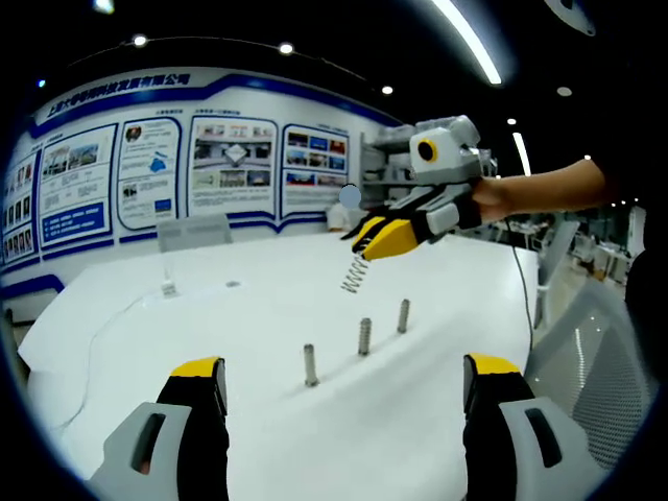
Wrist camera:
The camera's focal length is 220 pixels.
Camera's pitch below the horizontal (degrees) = 13
